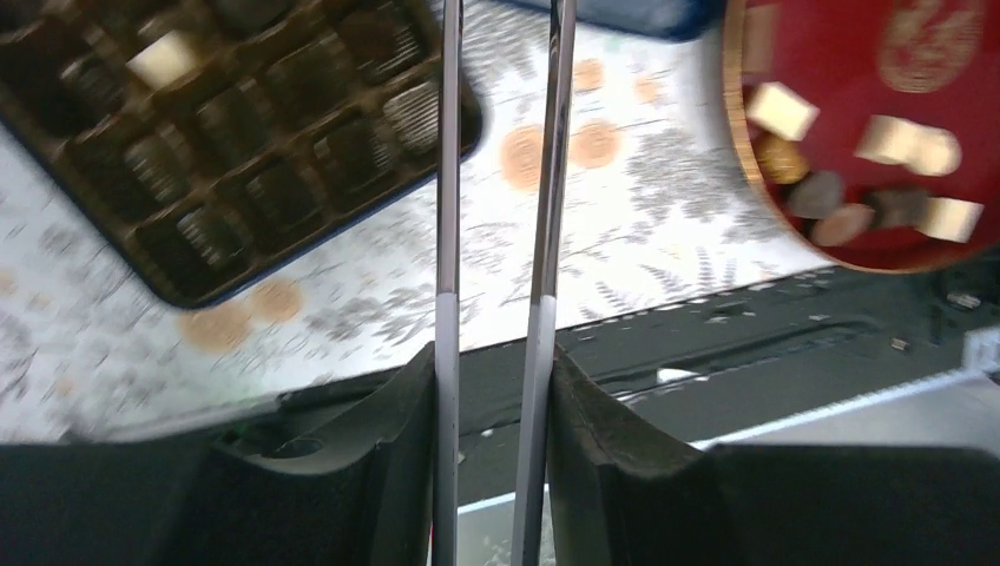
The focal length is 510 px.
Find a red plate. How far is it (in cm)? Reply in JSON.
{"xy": [921, 79], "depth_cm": 32.4}
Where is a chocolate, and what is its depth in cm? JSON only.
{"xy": [844, 224], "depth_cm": 33.0}
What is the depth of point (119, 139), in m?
0.224
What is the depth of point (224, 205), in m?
0.241
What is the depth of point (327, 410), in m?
0.330
